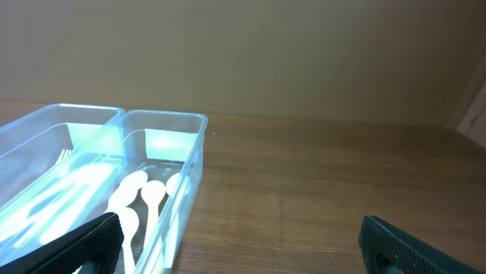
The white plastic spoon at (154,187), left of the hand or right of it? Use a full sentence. Relative to the gripper, the white plastic spoon at (154,187) is on the left.
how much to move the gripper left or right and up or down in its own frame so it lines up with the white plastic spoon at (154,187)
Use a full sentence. Aligning the claw with the white plastic spoon at (154,187) in the gripper frame takes 13.0 cm left and 15.1 cm down.
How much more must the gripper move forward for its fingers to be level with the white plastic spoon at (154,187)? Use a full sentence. For the fingertips to be even with the white plastic spoon at (154,187), the arm must advance 22.9 cm.
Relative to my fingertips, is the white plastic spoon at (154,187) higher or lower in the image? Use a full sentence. In the image, the white plastic spoon at (154,187) appears higher than the fingertips.
